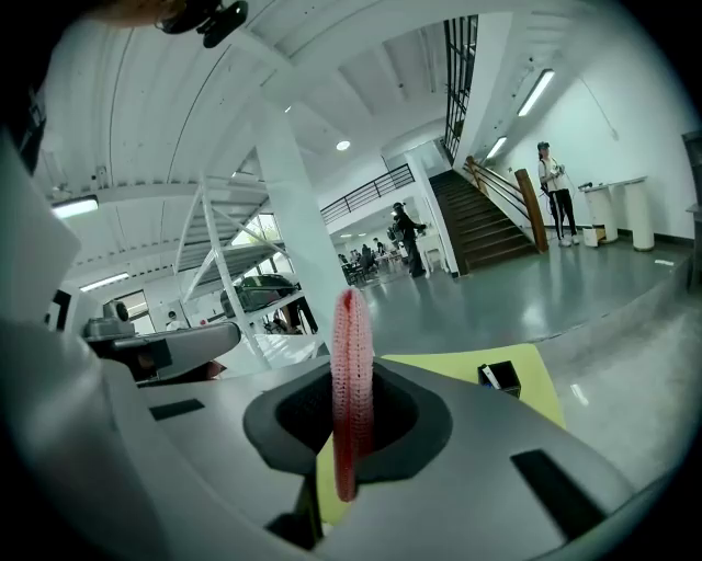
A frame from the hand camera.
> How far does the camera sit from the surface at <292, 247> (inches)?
About 42.1 in.
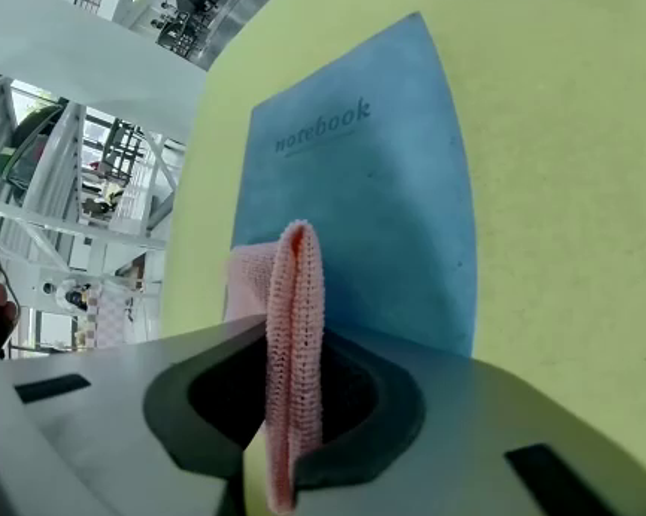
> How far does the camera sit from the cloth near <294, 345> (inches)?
About 4.0 in.
